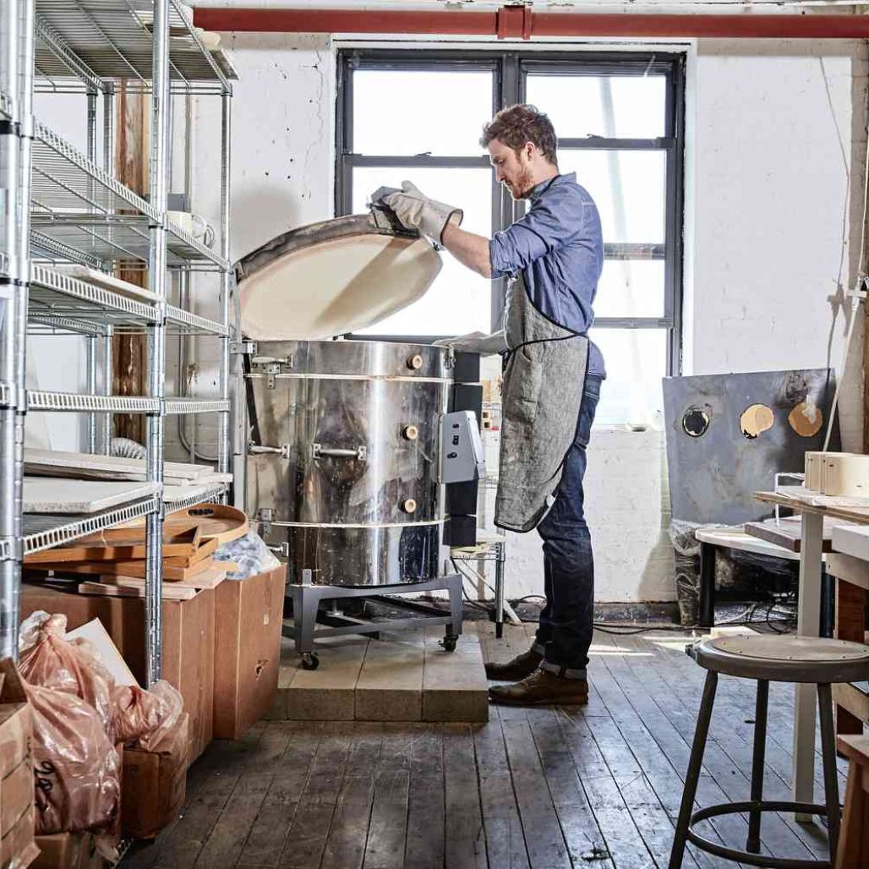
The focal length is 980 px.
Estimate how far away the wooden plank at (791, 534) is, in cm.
206.6
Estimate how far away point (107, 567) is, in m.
2.074
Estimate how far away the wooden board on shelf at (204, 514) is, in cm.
254.1
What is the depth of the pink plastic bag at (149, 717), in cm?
179.3
